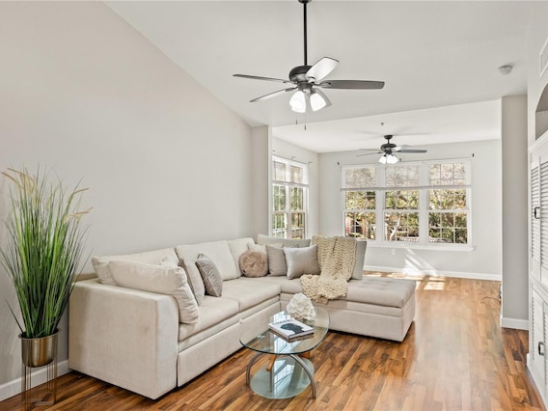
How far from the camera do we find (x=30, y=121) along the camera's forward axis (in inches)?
107

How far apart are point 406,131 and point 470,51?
2.68 metres

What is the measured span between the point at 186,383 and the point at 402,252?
562cm

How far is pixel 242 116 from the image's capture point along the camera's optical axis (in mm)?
5291

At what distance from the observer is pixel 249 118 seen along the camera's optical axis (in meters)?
5.32

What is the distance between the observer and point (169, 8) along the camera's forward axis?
3259mm

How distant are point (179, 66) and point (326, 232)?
5.03m

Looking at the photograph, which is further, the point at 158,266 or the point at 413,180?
the point at 413,180

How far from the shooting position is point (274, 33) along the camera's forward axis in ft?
11.0

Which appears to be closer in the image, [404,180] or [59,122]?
[59,122]

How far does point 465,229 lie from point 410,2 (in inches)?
203

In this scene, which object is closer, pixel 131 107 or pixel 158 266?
pixel 158 266

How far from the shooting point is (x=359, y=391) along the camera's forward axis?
256cm

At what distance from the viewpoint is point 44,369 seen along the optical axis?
2.75 metres

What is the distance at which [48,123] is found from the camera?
2.85 m

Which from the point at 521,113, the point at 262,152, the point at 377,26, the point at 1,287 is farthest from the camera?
the point at 262,152

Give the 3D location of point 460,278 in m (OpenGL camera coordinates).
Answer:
(3.49, -1.36, -6.65)

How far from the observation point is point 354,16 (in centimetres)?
304

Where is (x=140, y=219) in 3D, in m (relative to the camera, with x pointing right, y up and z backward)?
(-1.38, -0.15, -3.65)

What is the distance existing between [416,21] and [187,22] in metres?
2.09

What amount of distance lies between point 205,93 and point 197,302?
276cm

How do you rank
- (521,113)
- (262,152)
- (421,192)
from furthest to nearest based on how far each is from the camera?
1. (421,192)
2. (262,152)
3. (521,113)

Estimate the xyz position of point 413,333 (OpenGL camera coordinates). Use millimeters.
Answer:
(1478, -1356, -3768)
